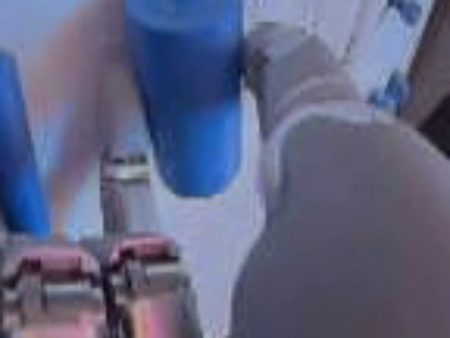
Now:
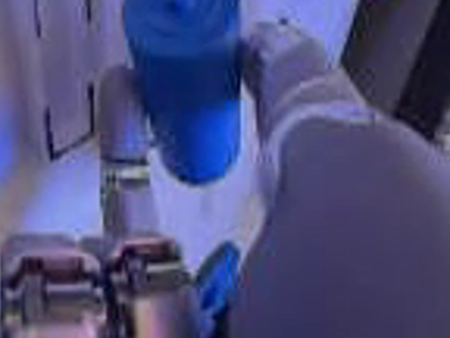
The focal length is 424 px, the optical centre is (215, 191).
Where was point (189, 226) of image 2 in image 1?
hidden
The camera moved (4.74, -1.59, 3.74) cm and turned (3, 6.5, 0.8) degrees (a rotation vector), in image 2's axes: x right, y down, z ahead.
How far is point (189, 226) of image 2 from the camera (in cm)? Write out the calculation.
Match in image 1: hidden, so can't triangulate
Estimated depth ≈ 26.9 cm
